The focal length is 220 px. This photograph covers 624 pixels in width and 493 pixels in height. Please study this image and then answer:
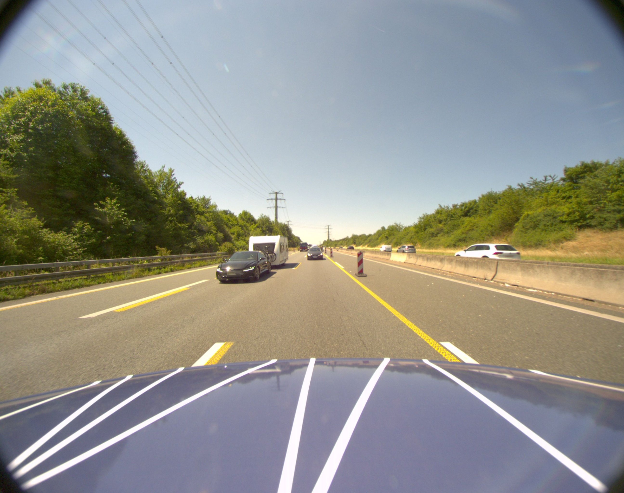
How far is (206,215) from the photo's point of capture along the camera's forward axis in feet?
115

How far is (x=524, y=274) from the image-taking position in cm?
724

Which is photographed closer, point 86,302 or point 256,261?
point 86,302

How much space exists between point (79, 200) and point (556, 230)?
51.1 meters

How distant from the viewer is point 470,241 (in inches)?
1681

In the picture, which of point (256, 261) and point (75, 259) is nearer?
point (256, 261)

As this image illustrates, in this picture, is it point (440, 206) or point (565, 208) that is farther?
point (440, 206)

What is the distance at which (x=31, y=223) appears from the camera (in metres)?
12.1

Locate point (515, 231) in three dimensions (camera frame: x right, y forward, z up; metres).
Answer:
(31.82, 34.49, 2.69)

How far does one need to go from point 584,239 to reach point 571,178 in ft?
57.8

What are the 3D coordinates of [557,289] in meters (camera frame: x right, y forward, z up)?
(6.89, 6.18, -1.13)

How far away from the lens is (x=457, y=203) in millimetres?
61880

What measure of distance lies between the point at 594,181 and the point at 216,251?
4799 centimetres

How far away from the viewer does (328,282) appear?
1010cm

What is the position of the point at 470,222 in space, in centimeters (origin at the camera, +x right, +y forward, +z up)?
(3167, 4423, 539)

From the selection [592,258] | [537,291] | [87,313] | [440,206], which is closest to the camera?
[87,313]

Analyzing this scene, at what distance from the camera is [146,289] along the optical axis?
31.4 feet

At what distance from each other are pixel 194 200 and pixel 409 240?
201ft

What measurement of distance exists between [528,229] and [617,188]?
885 cm

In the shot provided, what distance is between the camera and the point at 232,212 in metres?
55.4

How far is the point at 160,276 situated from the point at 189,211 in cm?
2222

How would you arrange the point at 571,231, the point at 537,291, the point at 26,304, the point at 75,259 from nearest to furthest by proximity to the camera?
1. the point at 537,291
2. the point at 26,304
3. the point at 75,259
4. the point at 571,231

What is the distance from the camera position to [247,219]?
6609 centimetres
